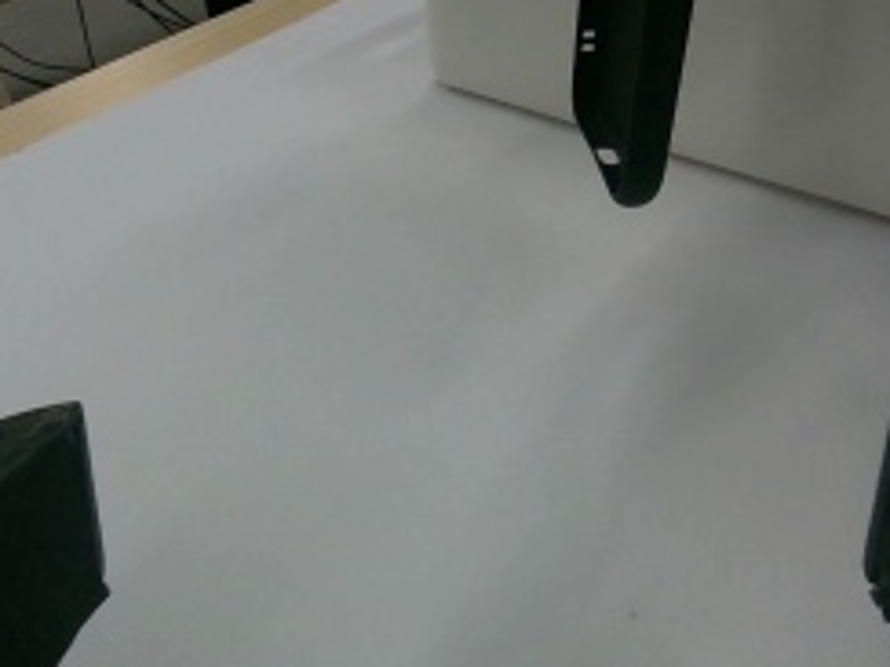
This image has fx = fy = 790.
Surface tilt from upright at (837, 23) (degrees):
3
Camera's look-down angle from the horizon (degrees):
41
